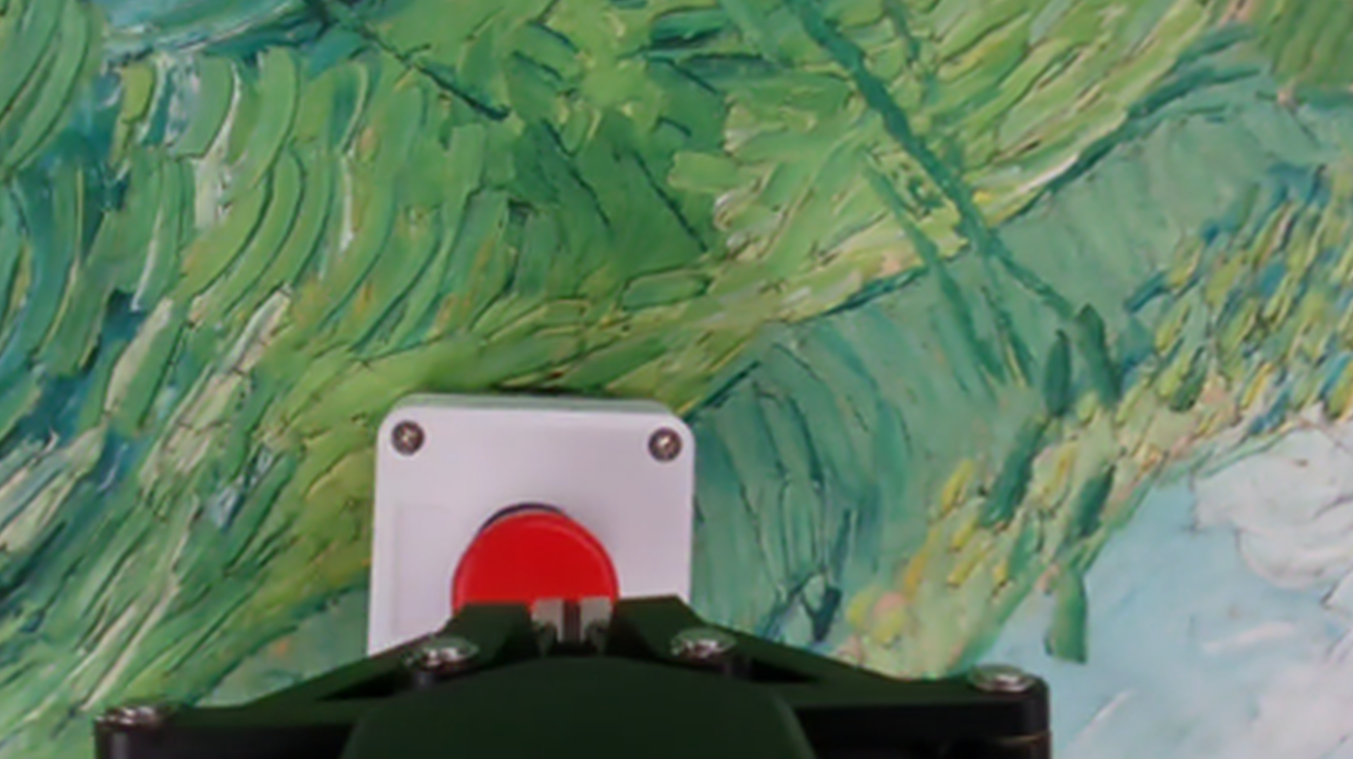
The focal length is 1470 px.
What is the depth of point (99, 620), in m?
0.392
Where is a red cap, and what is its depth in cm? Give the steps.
Location: (539, 555)
Edge pixels: (460, 561), (603, 549)
Size in pixels = √((603 − 460)² + (561 − 549)²) = 144 px
Actual size ≈ 3.0 cm
Depth = focal length × actual size ÷ size in pixels = 1470 × 3.0 ÷ 144 = 30.6 cm
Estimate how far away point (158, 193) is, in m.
0.393
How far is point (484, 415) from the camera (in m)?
0.331
